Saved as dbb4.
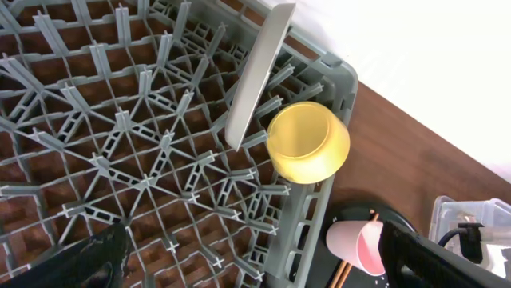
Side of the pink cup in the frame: right.
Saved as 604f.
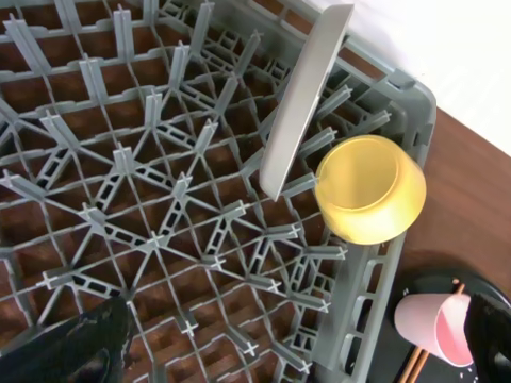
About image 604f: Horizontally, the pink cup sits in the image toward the right.
